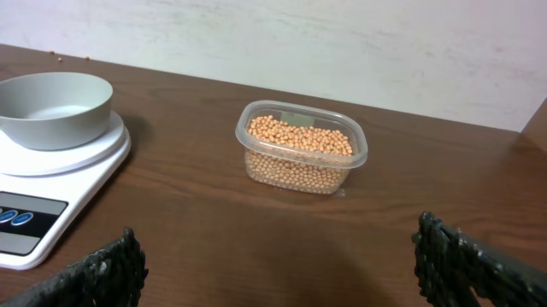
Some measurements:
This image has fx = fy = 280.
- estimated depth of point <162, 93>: 52.1 centimetres.
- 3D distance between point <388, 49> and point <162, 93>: 44.5 centimetres.
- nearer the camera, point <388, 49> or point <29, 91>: Point <29, 91>.
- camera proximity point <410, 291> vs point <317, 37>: Point <410, 291>.
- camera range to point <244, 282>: 25.0 centimetres.
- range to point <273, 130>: 36.4 centimetres.
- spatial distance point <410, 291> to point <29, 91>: 47.5 centimetres.
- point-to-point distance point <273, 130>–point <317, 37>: 27.9 centimetres.
